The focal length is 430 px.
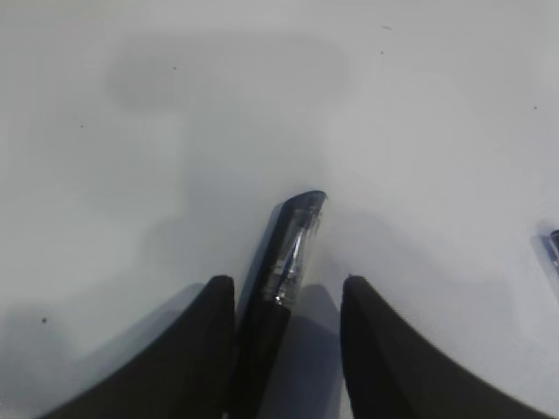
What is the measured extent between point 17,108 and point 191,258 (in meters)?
0.08

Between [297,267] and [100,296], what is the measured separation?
59 mm

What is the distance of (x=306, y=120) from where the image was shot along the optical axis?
15.8 centimetres

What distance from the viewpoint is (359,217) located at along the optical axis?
144 mm

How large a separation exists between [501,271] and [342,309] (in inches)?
2.40

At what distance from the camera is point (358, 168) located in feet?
0.50

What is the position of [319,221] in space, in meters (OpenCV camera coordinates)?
(0.013, 0.009, 0.140)

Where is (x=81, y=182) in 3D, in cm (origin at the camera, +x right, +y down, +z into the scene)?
(-6.5, -0.4, 14.2)

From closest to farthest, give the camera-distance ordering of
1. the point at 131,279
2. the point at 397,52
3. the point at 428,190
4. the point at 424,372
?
the point at 424,372, the point at 131,279, the point at 428,190, the point at 397,52

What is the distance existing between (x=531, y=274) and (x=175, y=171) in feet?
0.40

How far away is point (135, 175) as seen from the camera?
14.4 centimetres

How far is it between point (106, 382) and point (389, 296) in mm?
89

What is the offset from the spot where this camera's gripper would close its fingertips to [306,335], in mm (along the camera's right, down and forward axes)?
(5, 10, 7)

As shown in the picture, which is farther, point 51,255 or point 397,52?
point 397,52

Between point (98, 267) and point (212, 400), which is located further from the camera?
point (98, 267)

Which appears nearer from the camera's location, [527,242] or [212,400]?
[212,400]

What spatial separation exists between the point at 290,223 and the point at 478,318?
2.55 inches

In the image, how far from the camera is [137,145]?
0.488 ft

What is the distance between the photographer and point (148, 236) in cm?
13.6

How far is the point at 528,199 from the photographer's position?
0.15 m

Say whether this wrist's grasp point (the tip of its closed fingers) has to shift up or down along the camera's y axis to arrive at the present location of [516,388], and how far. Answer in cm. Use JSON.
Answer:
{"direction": "down", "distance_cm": 2.5}

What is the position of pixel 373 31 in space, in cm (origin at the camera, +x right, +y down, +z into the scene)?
(3.8, -6.7, 17.8)

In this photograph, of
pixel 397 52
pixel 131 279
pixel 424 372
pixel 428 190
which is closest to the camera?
pixel 424 372

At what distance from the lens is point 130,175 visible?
0.472ft

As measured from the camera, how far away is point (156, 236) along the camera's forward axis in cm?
13.6

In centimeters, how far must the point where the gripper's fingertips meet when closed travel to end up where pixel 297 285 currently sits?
0.9

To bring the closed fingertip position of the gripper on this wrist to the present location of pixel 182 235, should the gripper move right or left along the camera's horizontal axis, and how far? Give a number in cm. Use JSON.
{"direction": "left", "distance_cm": 3.3}
